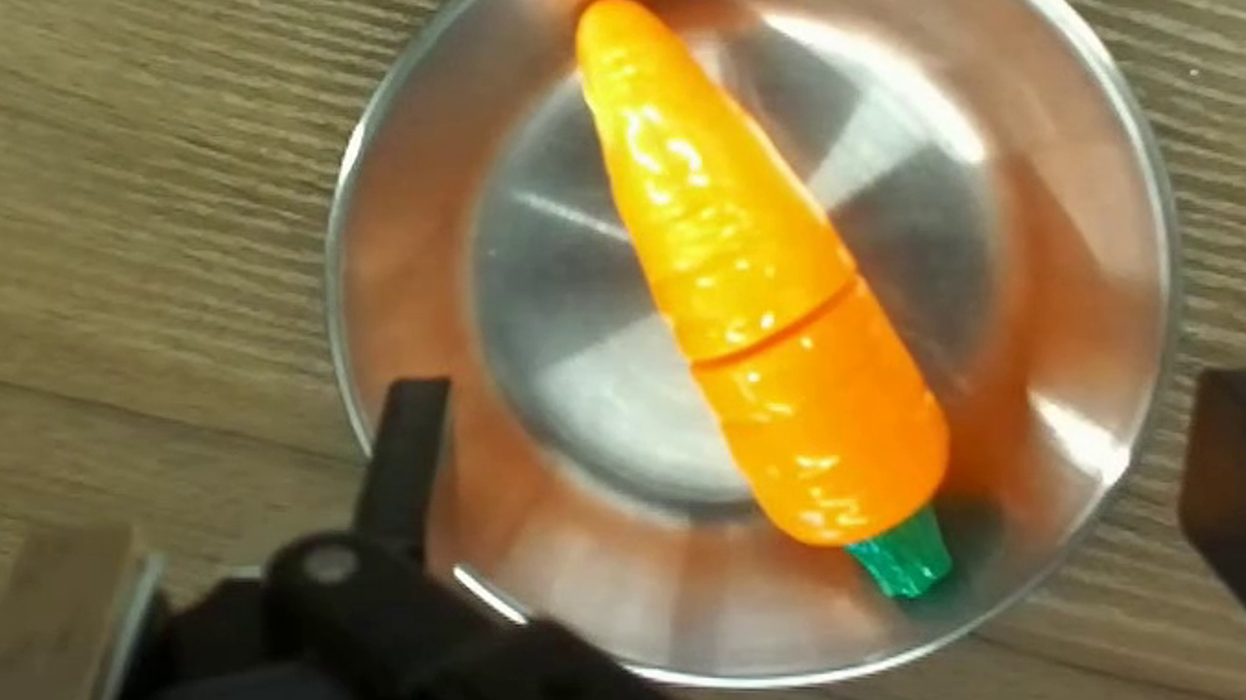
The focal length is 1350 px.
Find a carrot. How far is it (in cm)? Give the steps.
Pixel: (760, 288)
Endpoints: (590, 5), (926, 587)
Size in the image = sqrt((926 - 590)^2 + (587 - 5)^2) = 672 px
Physical size: about 11.5 cm
Distance from the camera = focal length * physical size / size in the image = 1350 * 11.5 / 672 = 23.1 cm
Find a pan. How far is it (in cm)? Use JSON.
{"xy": [1075, 225], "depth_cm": 22.4}
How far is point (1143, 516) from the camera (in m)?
0.257
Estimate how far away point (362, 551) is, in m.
0.117
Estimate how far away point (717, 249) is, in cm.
21.4
